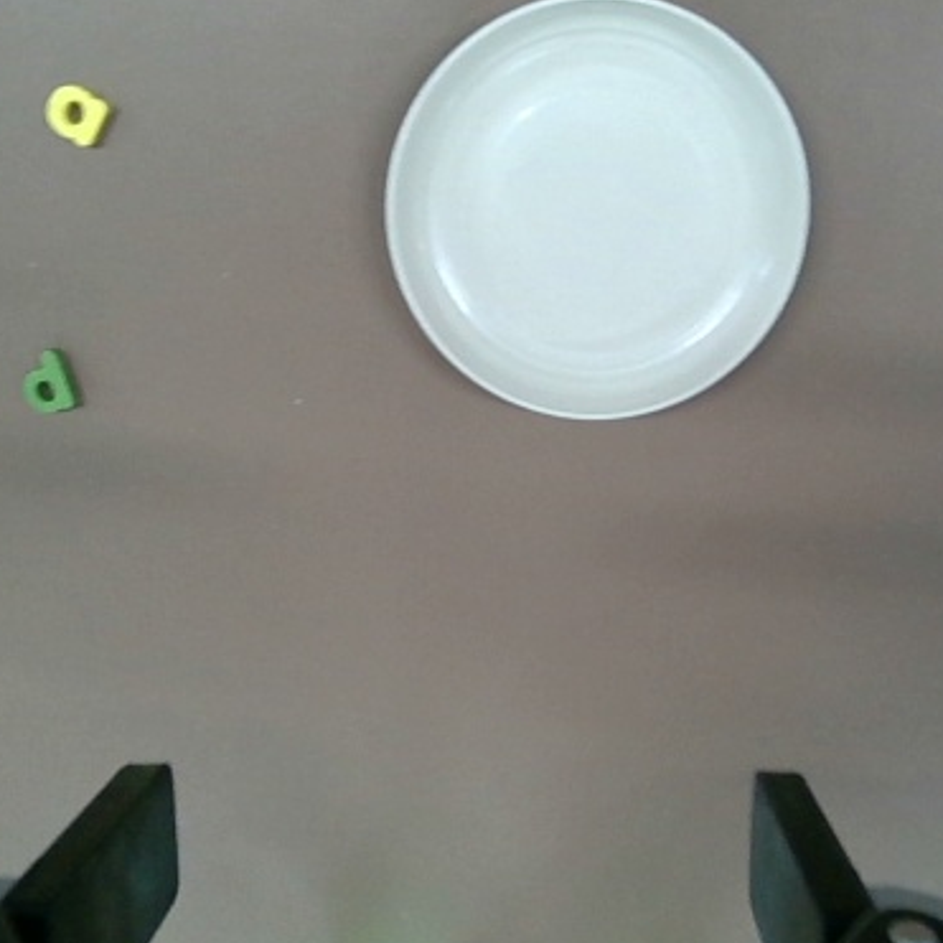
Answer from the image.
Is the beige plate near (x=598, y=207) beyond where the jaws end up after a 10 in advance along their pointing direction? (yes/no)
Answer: Yes.
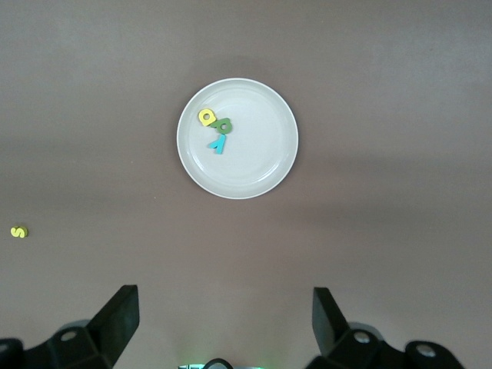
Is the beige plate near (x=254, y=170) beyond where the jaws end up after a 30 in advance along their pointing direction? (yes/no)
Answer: No.
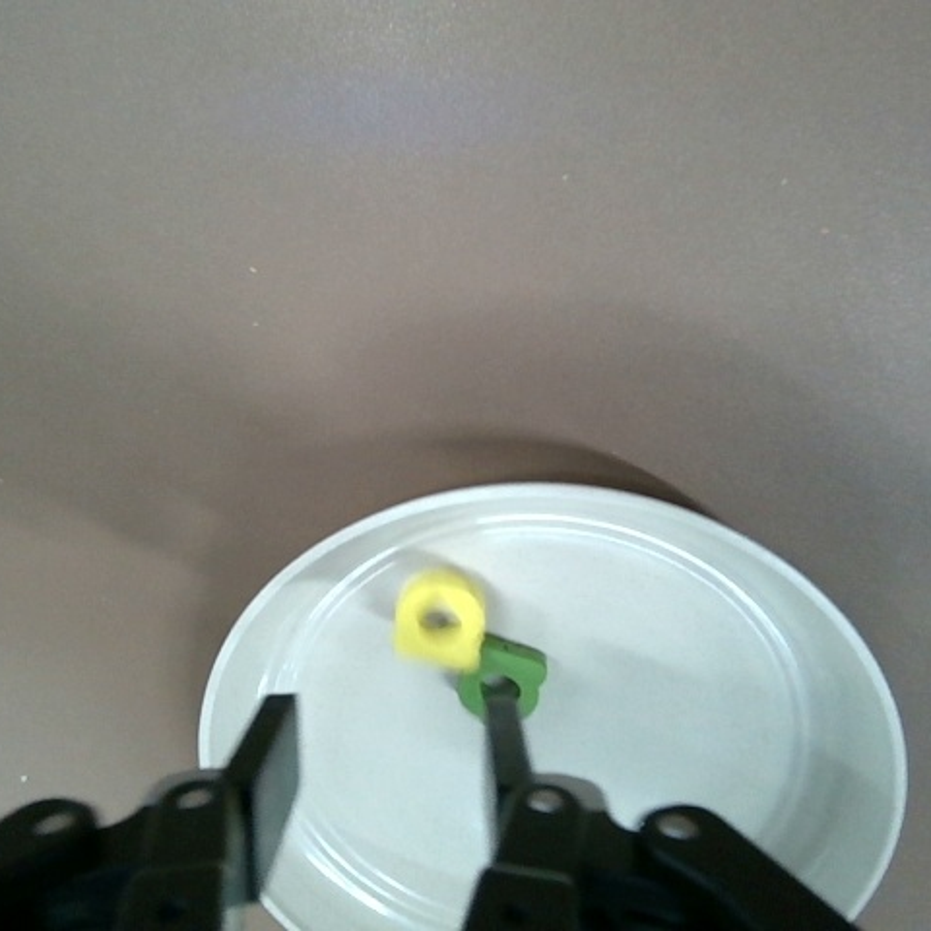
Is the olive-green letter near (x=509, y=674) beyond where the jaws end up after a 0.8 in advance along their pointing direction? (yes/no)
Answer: Yes.
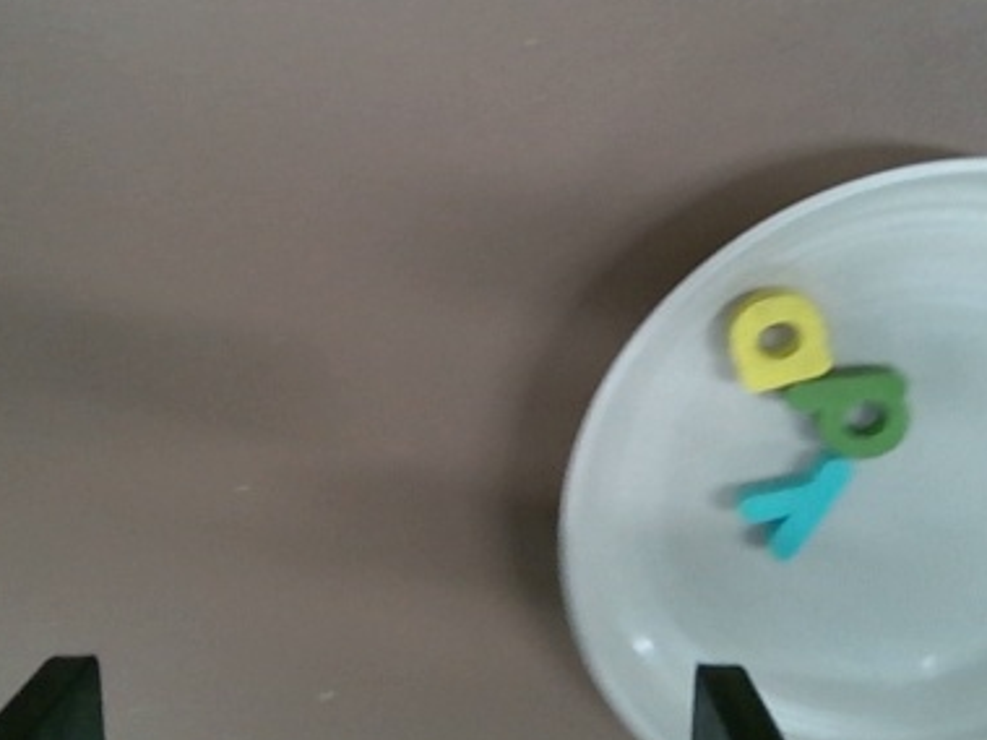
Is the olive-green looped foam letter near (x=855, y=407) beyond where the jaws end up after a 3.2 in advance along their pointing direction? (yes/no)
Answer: Yes.
